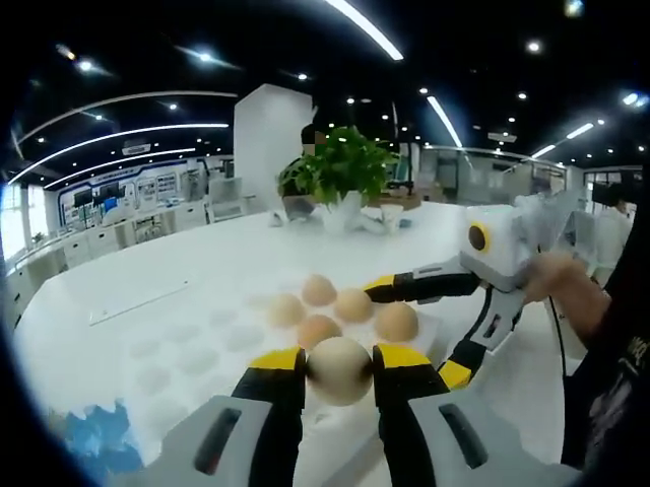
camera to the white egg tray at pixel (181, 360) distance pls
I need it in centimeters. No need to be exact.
14 cm

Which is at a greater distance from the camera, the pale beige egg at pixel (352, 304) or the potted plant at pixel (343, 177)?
the potted plant

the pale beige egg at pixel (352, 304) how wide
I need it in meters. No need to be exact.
0.04 m

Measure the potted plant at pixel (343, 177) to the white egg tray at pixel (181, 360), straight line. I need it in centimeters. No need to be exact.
58 cm

